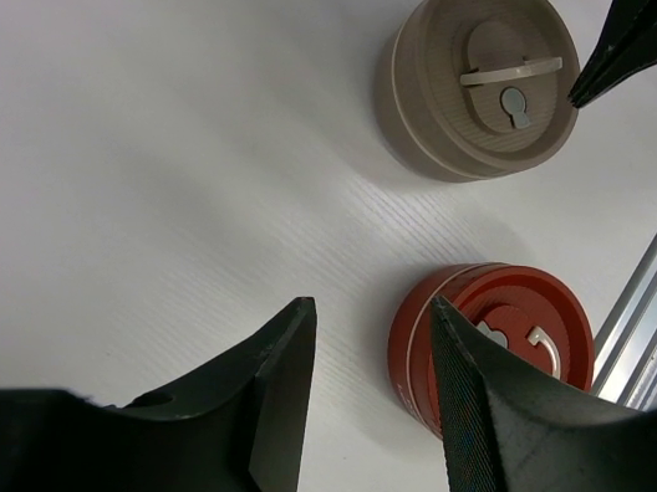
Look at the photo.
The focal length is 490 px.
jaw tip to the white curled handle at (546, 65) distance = 19.5 centimeters.
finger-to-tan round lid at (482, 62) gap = 18.1 centimeters.
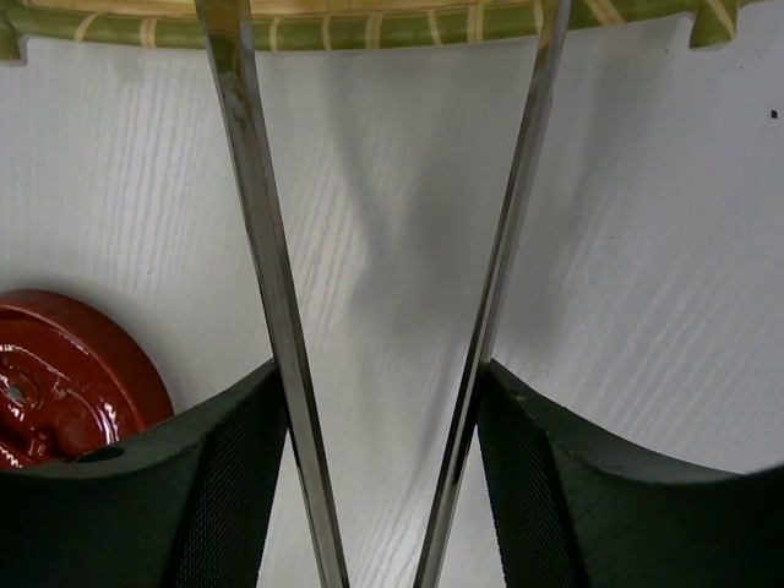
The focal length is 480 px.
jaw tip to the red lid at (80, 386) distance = 14.0 centimeters.
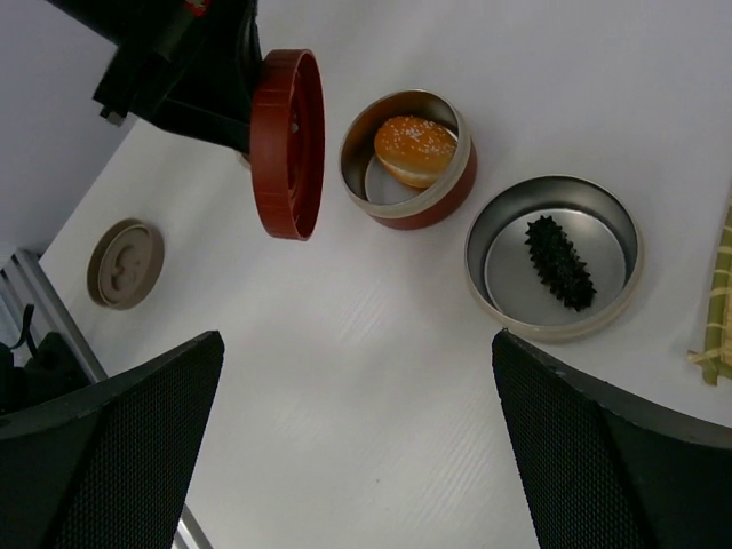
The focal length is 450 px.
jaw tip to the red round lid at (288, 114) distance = 13.7 centimeters.
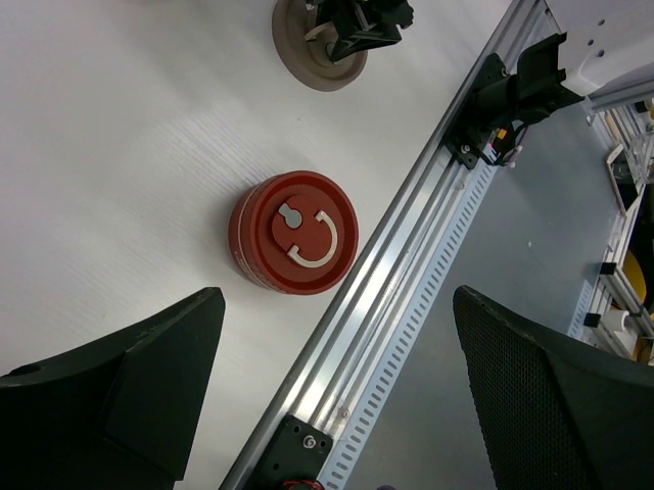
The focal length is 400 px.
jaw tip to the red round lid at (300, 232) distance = 21.9 centimeters.
